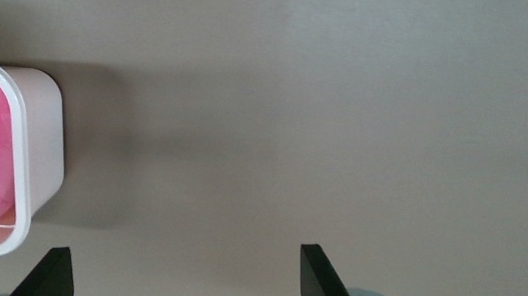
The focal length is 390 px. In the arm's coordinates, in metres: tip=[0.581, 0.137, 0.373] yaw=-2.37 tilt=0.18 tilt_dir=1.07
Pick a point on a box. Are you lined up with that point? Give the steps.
Box: at (42, 135)
Spot straight below the gripper: (248, 109)
Error right in the image ≈ -0.251 m
Error up in the image ≈ -0.021 m
Image right, in the arm's axes = (cos(yaw), sin(yaw)) = (cos(-2.37), sin(-2.37)) = (-0.717, -0.697)
Image up, in the arm's axes = (-sin(yaw), cos(yaw)) = (0.697, -0.717)
Move = error right * image right + error up * image up = -0.251 * (-0.717, -0.697) + (-0.021) * (0.697, -0.717) = (0.165, 0.190) m
Goal = tip + move = (0.581, 0.137) + (0.165, 0.190) = (0.746, 0.327) m
Length of the move = sqrt(0.165^2 + 0.190^2) = 0.252 m
Lined up (within 0.02 m)? 0.252 >= 0.02, so no
